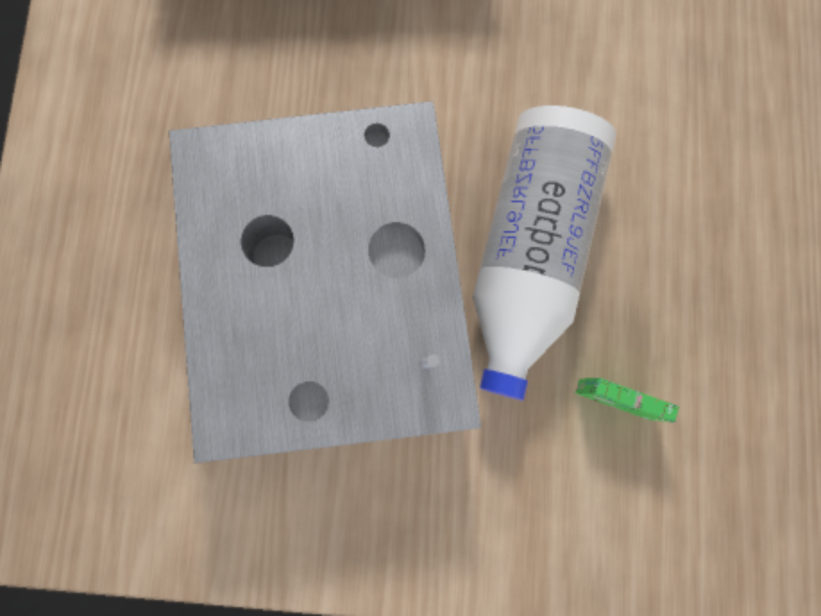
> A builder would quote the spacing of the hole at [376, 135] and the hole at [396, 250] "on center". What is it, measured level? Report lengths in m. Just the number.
0.078
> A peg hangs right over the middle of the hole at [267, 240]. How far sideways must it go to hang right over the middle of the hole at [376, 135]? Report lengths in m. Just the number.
0.100
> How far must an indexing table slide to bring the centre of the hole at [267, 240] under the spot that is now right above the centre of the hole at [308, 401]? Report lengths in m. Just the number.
0.104
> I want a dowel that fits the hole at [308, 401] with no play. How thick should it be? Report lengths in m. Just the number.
0.025
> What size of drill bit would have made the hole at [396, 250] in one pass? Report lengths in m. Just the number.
0.037
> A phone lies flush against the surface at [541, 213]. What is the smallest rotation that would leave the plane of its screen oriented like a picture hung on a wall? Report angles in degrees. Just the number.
74
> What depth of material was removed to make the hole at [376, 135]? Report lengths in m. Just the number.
0.014
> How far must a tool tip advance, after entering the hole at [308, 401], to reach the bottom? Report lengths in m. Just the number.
0.015
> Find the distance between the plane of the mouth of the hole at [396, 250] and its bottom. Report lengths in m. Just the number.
0.015
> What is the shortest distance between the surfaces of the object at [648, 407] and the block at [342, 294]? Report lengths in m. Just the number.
0.083
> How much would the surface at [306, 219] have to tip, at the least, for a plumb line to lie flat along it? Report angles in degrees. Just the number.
90
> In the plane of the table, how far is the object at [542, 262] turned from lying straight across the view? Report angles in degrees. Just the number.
75
